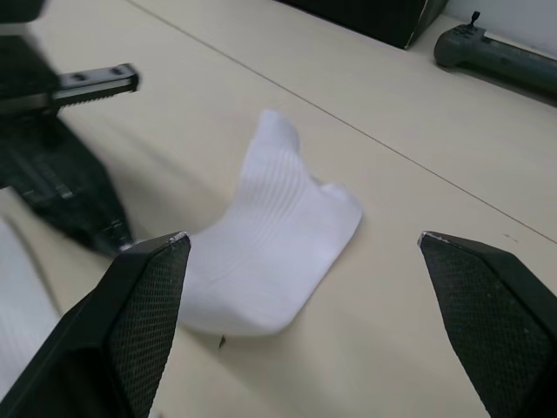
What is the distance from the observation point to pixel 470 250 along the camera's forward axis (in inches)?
3.07

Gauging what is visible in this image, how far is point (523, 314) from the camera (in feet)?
0.199

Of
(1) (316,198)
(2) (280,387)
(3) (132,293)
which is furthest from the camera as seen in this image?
(1) (316,198)

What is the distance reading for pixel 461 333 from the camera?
0.265ft

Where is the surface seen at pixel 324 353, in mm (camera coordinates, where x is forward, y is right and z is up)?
(180, 24, -77)

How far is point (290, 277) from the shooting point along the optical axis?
0.688 ft

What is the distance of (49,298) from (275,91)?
0.268 metres

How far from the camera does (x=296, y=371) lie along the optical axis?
0.568 ft

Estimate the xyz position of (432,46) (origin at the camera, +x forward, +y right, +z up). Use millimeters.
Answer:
(495, 225, 237)

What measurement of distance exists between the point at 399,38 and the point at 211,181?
1.208ft

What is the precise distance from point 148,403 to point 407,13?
51.2cm

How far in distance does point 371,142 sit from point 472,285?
0.833 ft

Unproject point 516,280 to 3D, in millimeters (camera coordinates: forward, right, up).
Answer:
(66, 47, -14)

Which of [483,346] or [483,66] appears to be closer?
[483,346]

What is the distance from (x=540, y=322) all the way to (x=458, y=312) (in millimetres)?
25

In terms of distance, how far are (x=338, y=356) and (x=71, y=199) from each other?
0.157m

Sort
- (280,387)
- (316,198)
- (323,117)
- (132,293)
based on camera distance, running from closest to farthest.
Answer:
(132,293), (280,387), (316,198), (323,117)

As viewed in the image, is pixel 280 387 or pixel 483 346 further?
pixel 280 387

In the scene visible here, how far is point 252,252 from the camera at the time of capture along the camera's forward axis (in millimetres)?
218

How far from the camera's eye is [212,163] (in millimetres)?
268

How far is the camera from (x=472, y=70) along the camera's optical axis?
451 mm

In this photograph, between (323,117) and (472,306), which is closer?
(472,306)

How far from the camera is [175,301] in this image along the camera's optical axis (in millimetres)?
89
